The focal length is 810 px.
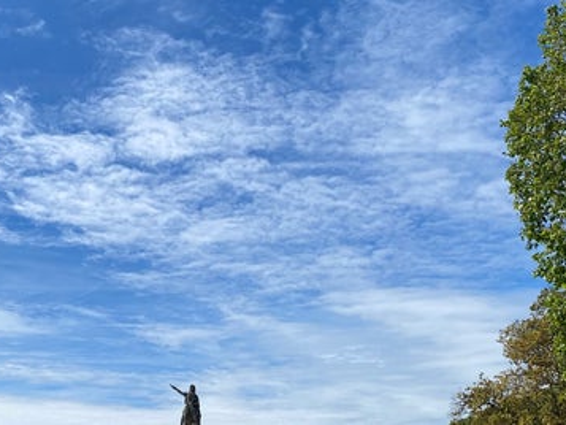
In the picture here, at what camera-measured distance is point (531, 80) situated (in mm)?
27489

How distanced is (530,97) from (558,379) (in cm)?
2172

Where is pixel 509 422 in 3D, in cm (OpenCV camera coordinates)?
(1180, 1103, 4400)

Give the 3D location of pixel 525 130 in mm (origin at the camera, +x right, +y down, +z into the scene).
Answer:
(7540, -2560, 26322)

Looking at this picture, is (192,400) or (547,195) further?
(192,400)

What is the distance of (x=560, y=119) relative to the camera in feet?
84.3

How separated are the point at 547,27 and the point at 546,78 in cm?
200

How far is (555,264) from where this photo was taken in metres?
24.9

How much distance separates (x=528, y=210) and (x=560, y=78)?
406cm

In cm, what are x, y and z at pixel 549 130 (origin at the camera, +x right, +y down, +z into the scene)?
(801, -248, 2554)

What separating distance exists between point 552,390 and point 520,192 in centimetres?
1931

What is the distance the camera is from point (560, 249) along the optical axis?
80.5 feet

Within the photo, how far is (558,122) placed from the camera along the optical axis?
25419 millimetres

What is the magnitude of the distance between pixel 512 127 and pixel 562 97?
2.05 metres

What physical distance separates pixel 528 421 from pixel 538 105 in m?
20.9

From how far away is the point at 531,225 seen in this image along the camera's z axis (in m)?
25.6

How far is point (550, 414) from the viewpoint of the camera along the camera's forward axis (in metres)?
41.1

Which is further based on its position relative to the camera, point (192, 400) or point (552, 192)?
point (192, 400)

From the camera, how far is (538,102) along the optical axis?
2615 centimetres

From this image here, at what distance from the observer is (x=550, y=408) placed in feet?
137
